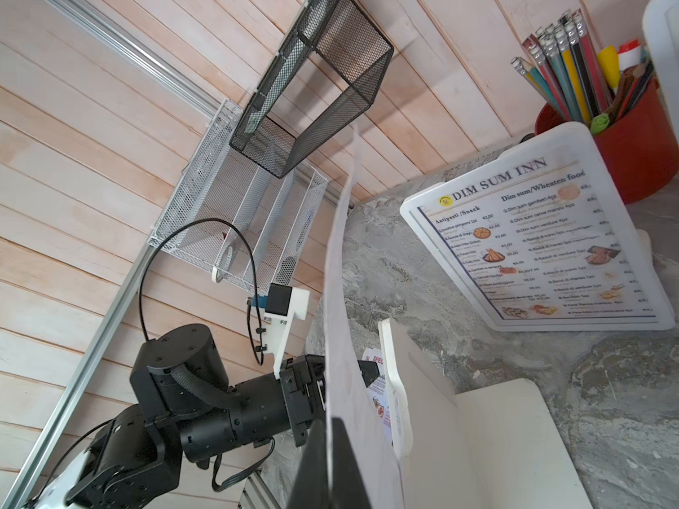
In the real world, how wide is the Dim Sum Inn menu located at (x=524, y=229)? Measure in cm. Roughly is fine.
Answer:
That'd be about 17 cm.
